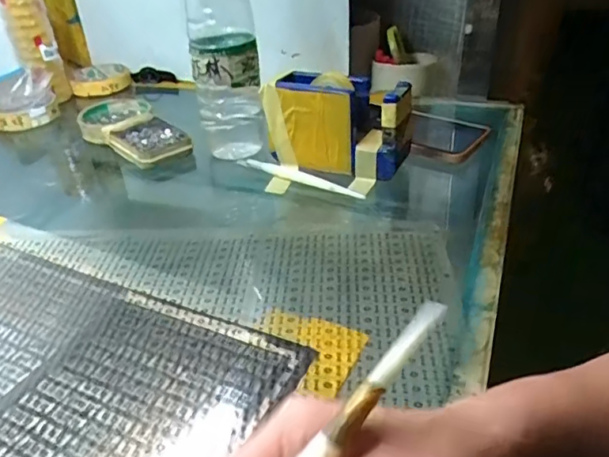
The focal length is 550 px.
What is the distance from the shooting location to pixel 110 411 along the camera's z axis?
29.2 cm

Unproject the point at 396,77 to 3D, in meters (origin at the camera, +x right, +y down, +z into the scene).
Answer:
(0.126, -0.206, 0.744)

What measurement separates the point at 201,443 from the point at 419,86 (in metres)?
0.61

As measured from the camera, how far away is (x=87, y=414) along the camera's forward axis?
0.29m

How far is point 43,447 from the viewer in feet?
0.91

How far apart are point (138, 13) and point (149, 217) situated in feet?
1.21

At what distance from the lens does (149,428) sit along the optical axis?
0.28m

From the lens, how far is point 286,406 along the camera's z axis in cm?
20.6

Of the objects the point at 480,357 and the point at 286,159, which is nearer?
the point at 480,357

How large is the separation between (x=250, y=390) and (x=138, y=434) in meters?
0.06

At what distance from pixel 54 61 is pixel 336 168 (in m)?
0.47

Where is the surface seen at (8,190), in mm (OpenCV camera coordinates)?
(-419, -53, 771)

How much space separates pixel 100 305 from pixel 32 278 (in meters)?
0.07

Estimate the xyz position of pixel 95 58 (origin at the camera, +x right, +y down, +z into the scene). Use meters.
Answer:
(-0.336, -0.274, 0.876)

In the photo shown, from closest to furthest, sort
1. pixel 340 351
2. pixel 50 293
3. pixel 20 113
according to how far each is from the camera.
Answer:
pixel 340 351 < pixel 50 293 < pixel 20 113

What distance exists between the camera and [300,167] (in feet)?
1.74

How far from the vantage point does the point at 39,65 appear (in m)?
0.74

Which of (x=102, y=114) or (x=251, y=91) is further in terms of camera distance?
(x=102, y=114)

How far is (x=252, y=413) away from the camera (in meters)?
0.29

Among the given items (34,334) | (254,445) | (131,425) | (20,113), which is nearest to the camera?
(254,445)

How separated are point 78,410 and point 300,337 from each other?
12.9cm

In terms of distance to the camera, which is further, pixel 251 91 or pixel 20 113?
pixel 20 113

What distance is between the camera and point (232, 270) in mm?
396
